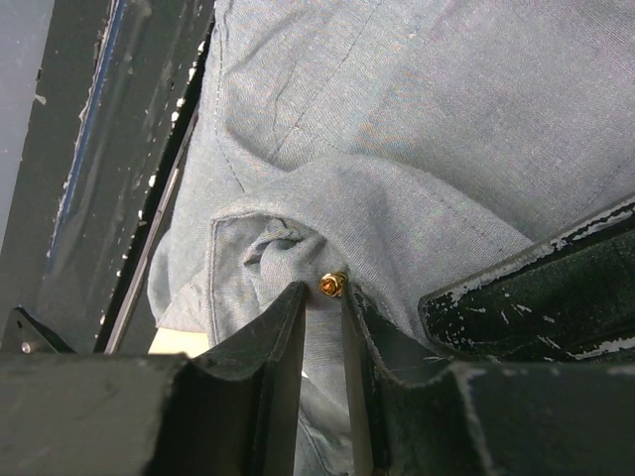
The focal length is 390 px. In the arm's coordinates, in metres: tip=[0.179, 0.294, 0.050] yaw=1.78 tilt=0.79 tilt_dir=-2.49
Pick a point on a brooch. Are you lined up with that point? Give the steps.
Brooch: pixel (332, 285)
Where the gripper would land if it went straight down: (321, 291)
Offset right in the image ≈ 0.006 m
Offset up in the image ≈ 0.004 m
Image right, in the arm's axes = (cos(yaw), sin(yaw)) = (cos(1.78), sin(1.78)) = (-0.208, 0.978)
Image up, in the arm's axes = (-sin(yaw), cos(yaw)) = (-0.978, -0.208)
Move = offset right · image right + offset up · image up = 0.006 · (-0.208, 0.978) + 0.004 · (-0.978, -0.208) = (-0.005, 0.005) m
Goal = tip + move = (0.179, 0.294) + (-0.005, 0.005) = (0.174, 0.299) m
Length of the move = √((-0.005)² + 0.005²) = 0.007 m
Lined up (within 0.02 m)? 0.007 < 0.02, so yes
